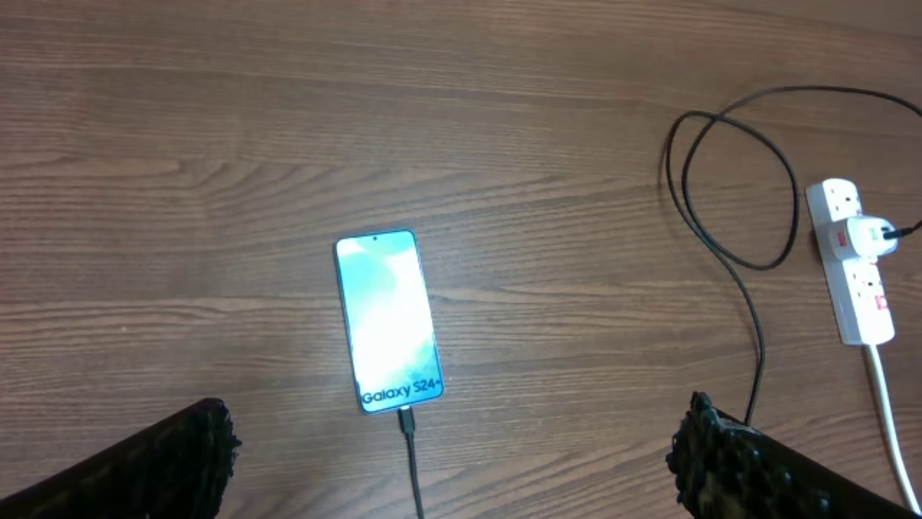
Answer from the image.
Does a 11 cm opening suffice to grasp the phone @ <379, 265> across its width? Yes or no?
yes
